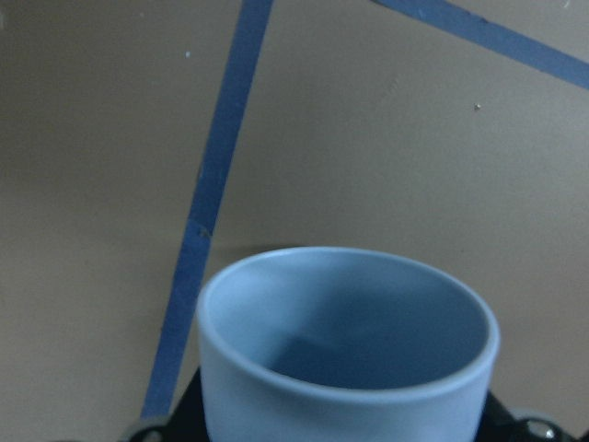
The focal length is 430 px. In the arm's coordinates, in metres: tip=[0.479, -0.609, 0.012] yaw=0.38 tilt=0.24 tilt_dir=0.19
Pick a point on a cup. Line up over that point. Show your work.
Cup: at (332, 344)
Where the gripper would land: (325, 371)
Offset right in the image ≈ 0.003 m
Offset up in the image ≈ 0.011 m
Image right, in the arm's axes = (cos(yaw), sin(yaw)) = (cos(0.38), sin(0.38)) = (0.929, 0.371)
Image up, in the arm's axes = (-sin(yaw), cos(yaw)) = (-0.371, 0.929)
Move = offset right × image right + offset up × image up = 0.003 × (0.929, 0.371) + 0.011 × (-0.371, 0.929) = (-0.001, 0.011) m
Target = tip + move = (0.479, -0.609) + (-0.001, 0.011) = (0.478, -0.598) m
Distance to move = √((-0.001)² + 0.011²) = 0.011 m
Lined up before moving (within 0.02 m)? 0.011 < 0.02, so yes
